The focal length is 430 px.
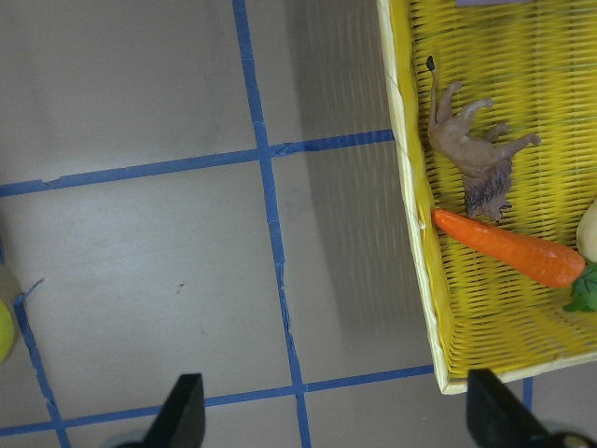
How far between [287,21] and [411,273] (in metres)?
0.244

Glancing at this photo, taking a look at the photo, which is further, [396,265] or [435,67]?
[396,265]

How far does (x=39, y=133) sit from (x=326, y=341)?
31.2 centimetres

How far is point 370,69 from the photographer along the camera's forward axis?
0.356 metres

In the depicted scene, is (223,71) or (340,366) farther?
(340,366)

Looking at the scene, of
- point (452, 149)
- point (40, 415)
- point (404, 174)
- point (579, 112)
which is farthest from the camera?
point (40, 415)

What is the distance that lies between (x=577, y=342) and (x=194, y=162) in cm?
36.2

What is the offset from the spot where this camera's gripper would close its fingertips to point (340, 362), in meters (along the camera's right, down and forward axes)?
(0.027, 0.077, 0.266)

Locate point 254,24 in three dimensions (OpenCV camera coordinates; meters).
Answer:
(-0.036, -0.159, 0.342)

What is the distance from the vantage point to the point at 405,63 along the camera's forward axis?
32.1 centimetres

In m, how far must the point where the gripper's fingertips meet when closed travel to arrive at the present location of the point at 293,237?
0.235

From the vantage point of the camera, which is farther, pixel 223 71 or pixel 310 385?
pixel 310 385

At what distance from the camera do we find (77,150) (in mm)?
362

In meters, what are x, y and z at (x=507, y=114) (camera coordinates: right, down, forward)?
(0.177, -0.094, 0.367)

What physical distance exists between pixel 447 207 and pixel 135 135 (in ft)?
0.899

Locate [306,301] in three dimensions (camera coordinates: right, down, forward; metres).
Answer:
(0.006, 0.072, 0.408)

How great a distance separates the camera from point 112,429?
1.426 ft

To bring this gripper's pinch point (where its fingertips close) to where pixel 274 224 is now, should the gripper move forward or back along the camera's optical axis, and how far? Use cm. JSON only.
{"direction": "forward", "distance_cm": 22.6}

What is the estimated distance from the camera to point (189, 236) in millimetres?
386

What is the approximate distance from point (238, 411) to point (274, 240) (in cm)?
18.4

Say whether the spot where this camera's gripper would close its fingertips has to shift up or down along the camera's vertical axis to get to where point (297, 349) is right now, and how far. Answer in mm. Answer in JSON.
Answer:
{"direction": "down", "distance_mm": 63}

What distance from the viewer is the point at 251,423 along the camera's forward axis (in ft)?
1.445

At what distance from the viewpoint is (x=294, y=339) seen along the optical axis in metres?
0.417

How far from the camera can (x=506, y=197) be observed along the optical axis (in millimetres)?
387

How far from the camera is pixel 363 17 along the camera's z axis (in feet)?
1.132

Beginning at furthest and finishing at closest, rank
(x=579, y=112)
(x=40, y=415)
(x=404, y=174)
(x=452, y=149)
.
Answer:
(x=40, y=415) > (x=579, y=112) > (x=452, y=149) > (x=404, y=174)

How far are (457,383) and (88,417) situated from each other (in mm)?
354
